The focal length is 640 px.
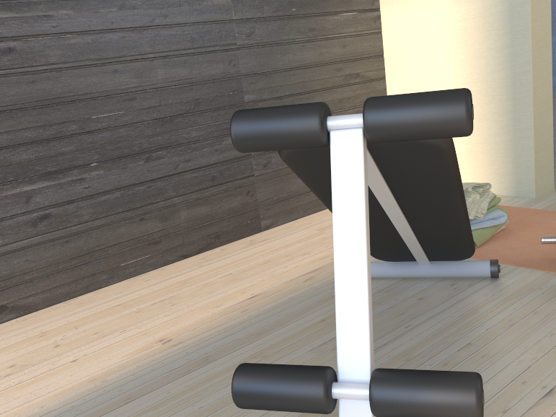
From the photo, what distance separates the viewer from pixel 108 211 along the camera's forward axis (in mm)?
2615

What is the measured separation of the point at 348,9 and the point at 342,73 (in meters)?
0.34

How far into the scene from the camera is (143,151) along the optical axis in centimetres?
270

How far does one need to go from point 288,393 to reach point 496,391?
0.66 metres

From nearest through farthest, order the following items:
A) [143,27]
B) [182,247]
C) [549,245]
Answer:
[549,245], [143,27], [182,247]

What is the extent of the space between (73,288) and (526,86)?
2.25 m

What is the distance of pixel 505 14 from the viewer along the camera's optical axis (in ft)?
9.97

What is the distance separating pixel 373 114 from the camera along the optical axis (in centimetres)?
110

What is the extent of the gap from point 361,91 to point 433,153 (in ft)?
7.80

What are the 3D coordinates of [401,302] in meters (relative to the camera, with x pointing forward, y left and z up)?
(2.11, -0.41, -0.31)

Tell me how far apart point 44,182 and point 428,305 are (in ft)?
4.86

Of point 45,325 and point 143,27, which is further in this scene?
point 143,27

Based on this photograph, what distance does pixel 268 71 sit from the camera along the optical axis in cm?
310

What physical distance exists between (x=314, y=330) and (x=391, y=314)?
26cm

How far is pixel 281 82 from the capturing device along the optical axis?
10.4ft

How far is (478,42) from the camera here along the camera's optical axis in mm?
3182

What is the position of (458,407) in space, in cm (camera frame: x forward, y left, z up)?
(102, -29, -32)

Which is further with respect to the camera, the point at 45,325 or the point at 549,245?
the point at 549,245

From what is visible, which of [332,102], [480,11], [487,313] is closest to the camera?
[487,313]

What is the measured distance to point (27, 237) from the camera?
2410mm

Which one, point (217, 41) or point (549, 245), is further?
point (217, 41)

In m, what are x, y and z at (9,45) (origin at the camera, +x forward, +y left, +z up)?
(2.30, 0.96, 0.58)

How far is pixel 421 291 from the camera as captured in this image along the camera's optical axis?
7.17ft
